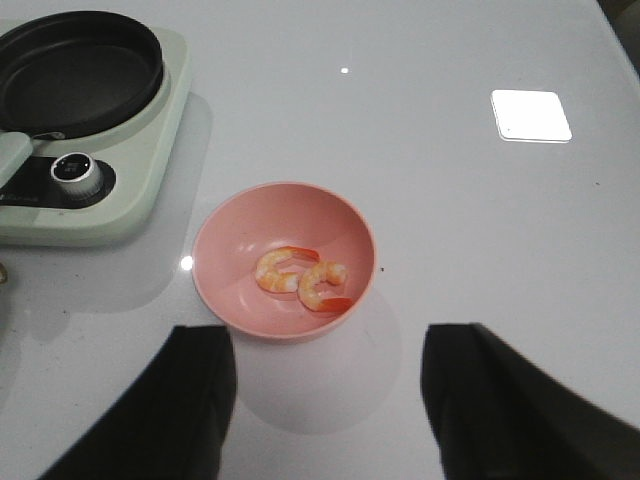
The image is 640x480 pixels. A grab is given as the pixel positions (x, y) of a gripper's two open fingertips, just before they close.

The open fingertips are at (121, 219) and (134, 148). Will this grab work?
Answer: No

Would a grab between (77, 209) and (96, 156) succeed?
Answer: Yes

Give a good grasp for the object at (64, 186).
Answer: [[44, 196], [115, 167]]

